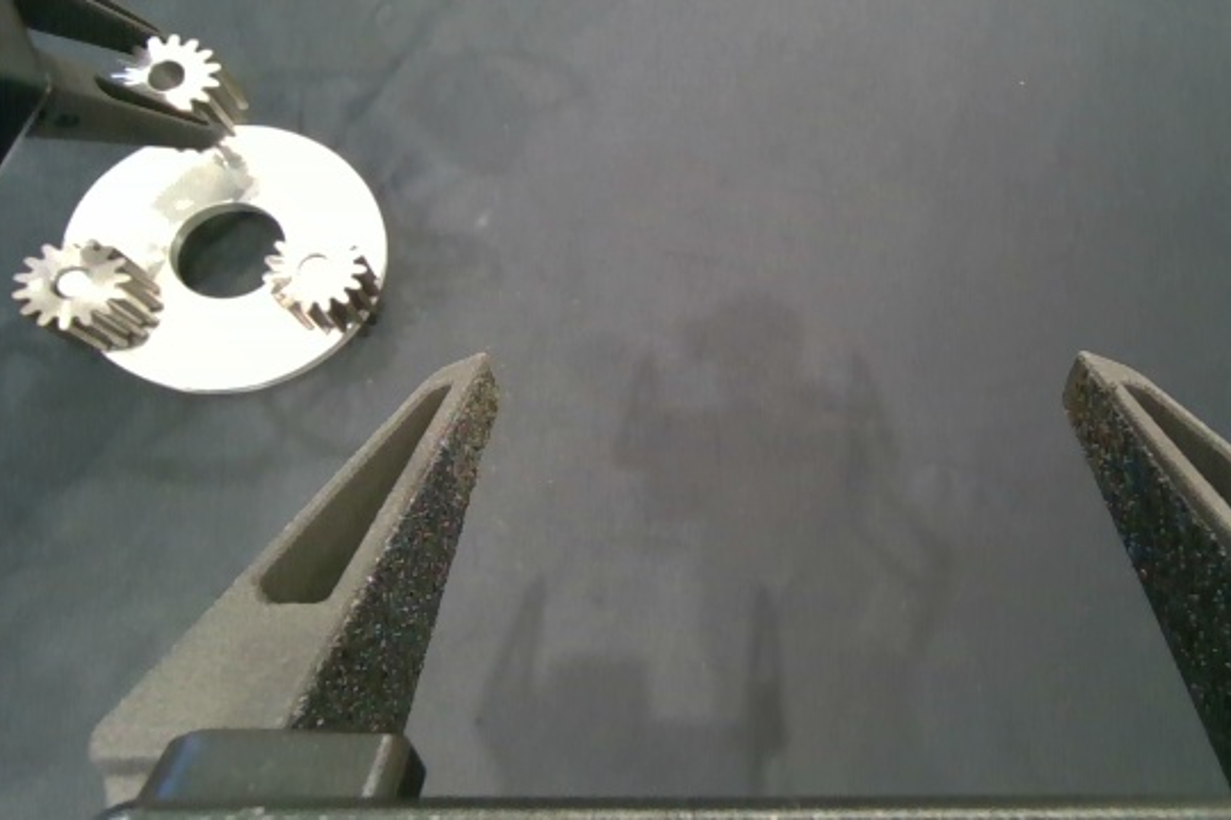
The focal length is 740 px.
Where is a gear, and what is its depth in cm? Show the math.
Pixel: (87, 294)
Edge pixels: (71, 335), (106, 248)
Span in pixels = √((106 - 71)² + (335 - 248)²) = 94 px
Physical span ≈ 4.0 cm
Depth = focal length × physical span / span in pixels = 740 × 4.0 / 94 = 31.5 cm
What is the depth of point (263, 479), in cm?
32.9
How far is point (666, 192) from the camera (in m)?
0.40
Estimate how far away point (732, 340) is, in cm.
38.3
